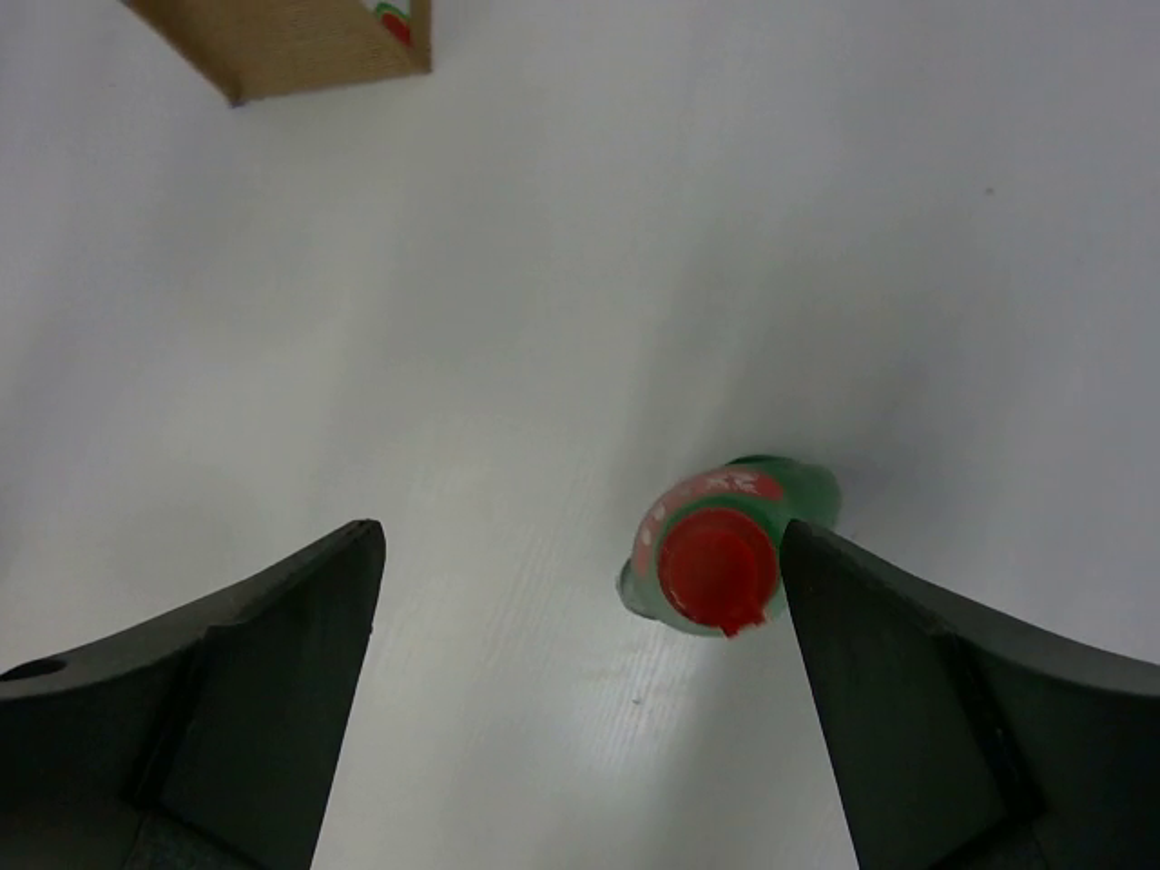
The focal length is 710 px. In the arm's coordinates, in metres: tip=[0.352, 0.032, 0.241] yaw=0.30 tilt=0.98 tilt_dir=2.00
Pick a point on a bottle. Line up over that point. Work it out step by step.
Bottle: at (702, 575)
Where the gripper would land: (667, 522)
Error right in the picture ~ 0.024 m
Error up in the picture ~ -0.012 m
Picture right, in the arm's axes = (cos(yaw), sin(yaw)) = (cos(0.30), sin(0.30)) = (0.955, 0.296)
Picture up, in the arm's axes = (-sin(yaw), cos(yaw)) = (-0.296, 0.955)
Move = error right * picture right + error up * picture up = 0.024 * (0.955, 0.296) + (-0.012) * (-0.296, 0.955) = (0.026, -0.004) m
New position = tip + move = (0.352, 0.032) + (0.026, -0.004) = (0.378, 0.028) m
Distance to move = sqrt(0.026**2 + (-0.004)**2) = 0.026 m
Lined up before the move (within 0.02 m)? 0.026 >= 0.02, so no
